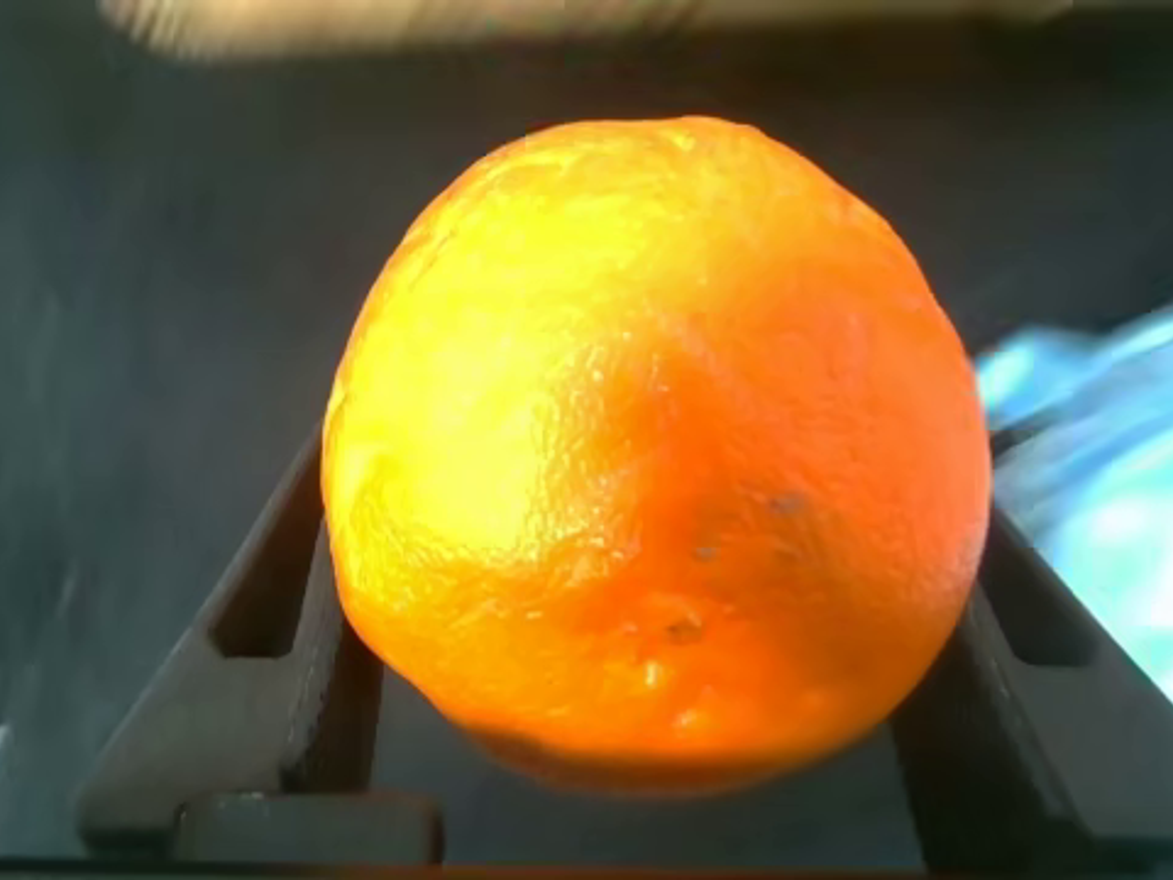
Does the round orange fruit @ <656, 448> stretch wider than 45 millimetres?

Yes.

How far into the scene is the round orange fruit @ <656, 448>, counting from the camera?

2.4 inches.

